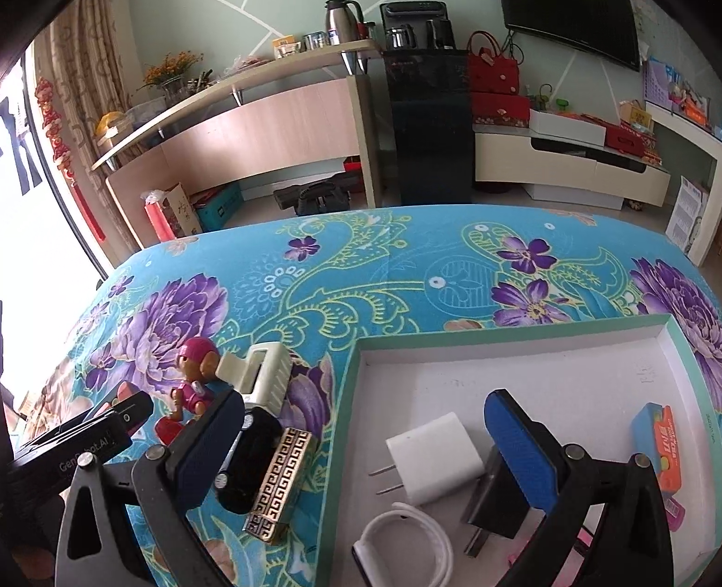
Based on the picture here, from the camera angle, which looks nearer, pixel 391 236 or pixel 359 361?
pixel 359 361

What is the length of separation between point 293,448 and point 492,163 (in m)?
1.268

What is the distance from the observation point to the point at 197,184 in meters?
1.394

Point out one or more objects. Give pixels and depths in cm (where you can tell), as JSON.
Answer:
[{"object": "white tray", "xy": [349, 408], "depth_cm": 16.6}, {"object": "black charger", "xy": [493, 501], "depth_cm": 9.3}, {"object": "coiled white cable", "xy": [410, 548]}, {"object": "wooden desk", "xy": [270, 129], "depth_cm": 118.1}, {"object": "white charger", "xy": [433, 459], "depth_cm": 12.5}, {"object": "gold-patterned box", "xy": [282, 487], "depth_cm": 13.6}]

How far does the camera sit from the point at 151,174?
3.786 feet

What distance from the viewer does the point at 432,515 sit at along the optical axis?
0.120 metres

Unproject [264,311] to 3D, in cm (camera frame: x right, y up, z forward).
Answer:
(-9.2, -1.7, 26.2)

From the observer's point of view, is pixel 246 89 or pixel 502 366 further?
pixel 246 89

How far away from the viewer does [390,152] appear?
1.301 meters

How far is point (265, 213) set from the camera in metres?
1.437

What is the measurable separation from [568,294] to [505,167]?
3.574ft

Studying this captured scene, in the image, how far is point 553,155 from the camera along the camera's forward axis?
94.3 cm

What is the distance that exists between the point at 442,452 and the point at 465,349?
0.079m

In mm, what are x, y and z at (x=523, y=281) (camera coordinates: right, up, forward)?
(152, 13, 236)

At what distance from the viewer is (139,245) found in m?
1.147

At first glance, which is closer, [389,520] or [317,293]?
[389,520]

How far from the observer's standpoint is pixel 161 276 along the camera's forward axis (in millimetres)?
360

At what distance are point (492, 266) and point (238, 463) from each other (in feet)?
0.876
